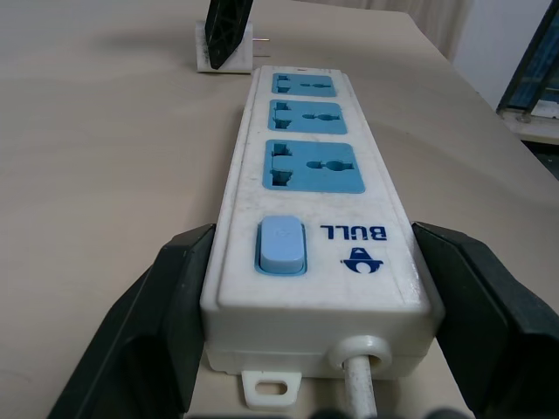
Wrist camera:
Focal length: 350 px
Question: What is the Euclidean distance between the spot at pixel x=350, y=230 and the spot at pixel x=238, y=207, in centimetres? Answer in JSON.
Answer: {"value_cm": 3}

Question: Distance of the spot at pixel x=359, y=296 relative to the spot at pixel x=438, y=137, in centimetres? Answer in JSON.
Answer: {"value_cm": 17}

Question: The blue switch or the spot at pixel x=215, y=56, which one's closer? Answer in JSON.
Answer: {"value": "blue switch"}

